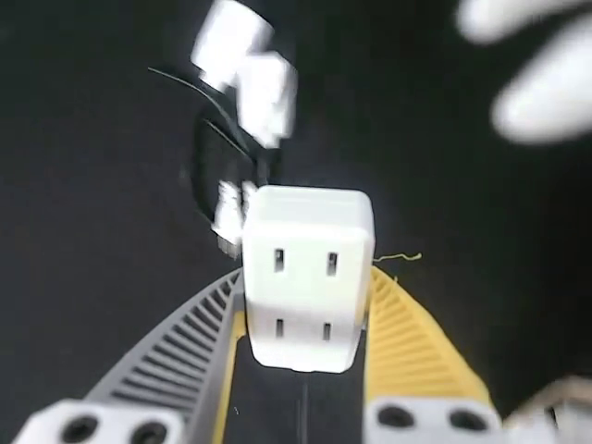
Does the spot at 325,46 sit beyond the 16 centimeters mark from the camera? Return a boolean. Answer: true
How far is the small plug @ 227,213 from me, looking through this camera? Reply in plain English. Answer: Estimated at 30.8 centimeters.
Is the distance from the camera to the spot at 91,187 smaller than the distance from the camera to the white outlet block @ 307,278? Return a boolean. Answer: false
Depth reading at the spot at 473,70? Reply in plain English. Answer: About 25.4 centimeters from the camera.
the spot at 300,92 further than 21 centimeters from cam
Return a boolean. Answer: true
